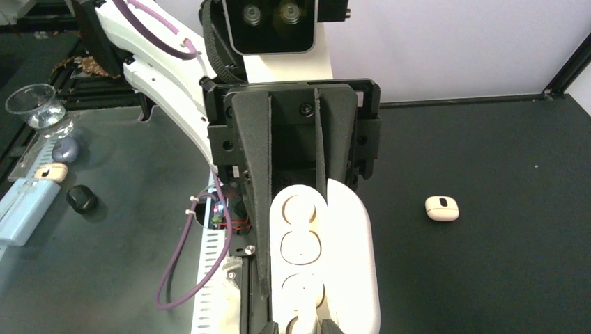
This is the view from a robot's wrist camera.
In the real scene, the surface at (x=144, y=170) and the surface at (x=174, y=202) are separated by 4 inches, point to point.
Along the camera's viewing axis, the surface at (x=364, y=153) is 7 inches out.
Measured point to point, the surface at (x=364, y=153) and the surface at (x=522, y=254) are 19 inches apart.
